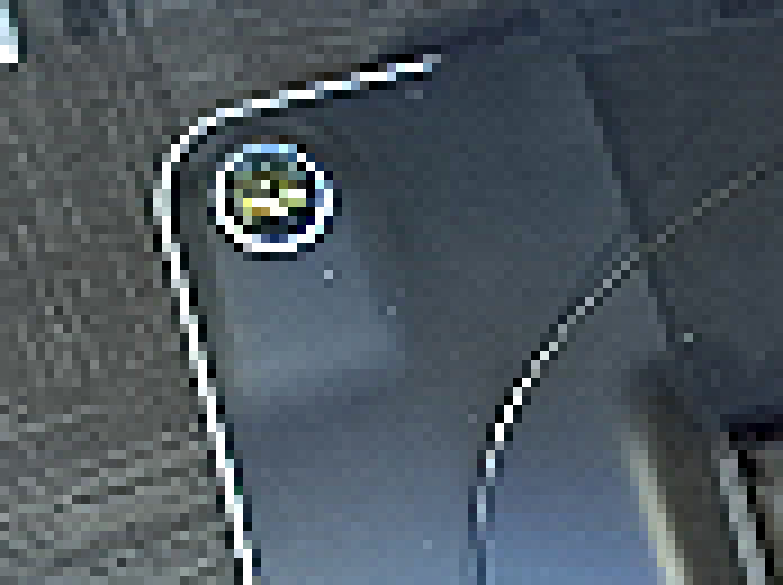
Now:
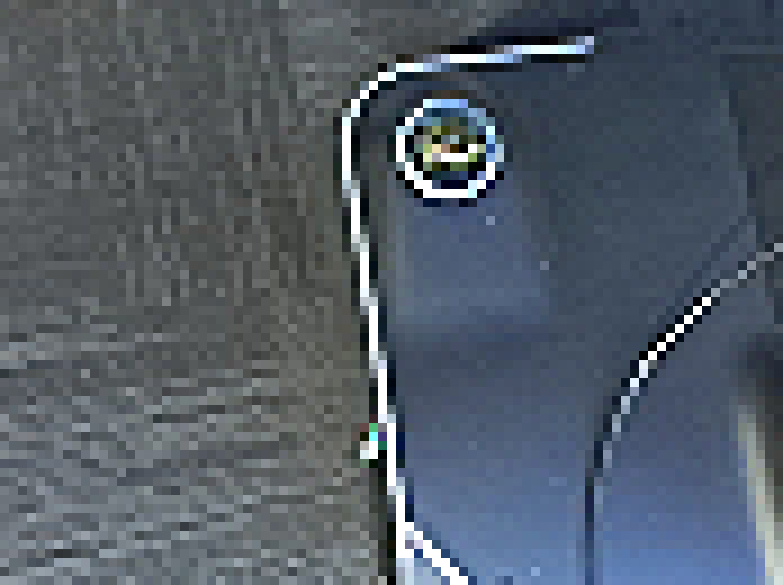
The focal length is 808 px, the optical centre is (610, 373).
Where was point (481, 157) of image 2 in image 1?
[308, 202]
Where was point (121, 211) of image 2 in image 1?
[17, 291]
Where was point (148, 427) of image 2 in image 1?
[70, 510]
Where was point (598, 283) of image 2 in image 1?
[458, 322]
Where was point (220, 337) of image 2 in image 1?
[137, 409]
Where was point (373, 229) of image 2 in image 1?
[198, 294]
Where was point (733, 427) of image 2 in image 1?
[623, 461]
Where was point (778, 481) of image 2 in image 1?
[678, 519]
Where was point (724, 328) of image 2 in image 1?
[602, 353]
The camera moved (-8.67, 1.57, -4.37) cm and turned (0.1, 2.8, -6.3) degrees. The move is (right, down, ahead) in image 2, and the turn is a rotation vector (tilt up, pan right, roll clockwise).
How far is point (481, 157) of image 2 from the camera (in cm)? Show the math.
In image 1: (308, 202)
Lens distortion: small
Without the rotation = (308, 202) rotated by (-0.1, -2.8, 6.3) degrees = (283, 165)
Parallax in x = 283 - 481 = -198 px
Pixels from centre = 283 - 610 = -327 px
Depth = (focal length × move right - pixels from centre × move ahead) / parallax = (808 × (-8.67) - (-327) × (-4.37)) / (-198) = (-7005.36 - 1428.99) / (-198) = -8434.35 / (-198) = 42.6 cm
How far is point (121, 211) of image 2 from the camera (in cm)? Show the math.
In image 1: (17, 291)
Lens distortion: small
Without the rotation = (17, 291) rotated by (-0.1, -2.8, 6.3) degrees = (-33, 220)
Parallax in x = -33 - 121 = -154 px
Pixels from centre = -33 - 610 = -643 px
Depth = (focal length × move right - pixels from centre × move ahead) / parallax = (808 × (-8.67) - (-643) × (-4.37)) / (-154) = (-7005.36 - 2809.91) / (-154) = -9815.27 / (-154) = 63.7 cm
